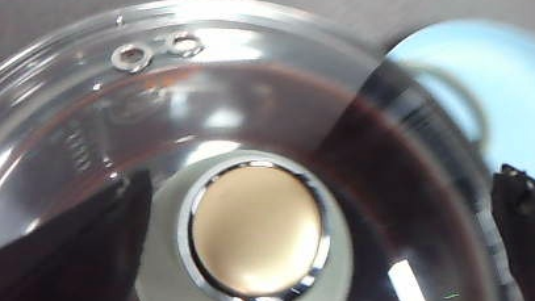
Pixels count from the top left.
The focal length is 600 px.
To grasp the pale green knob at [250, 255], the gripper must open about 40 mm.
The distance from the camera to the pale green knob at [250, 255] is 175 mm.
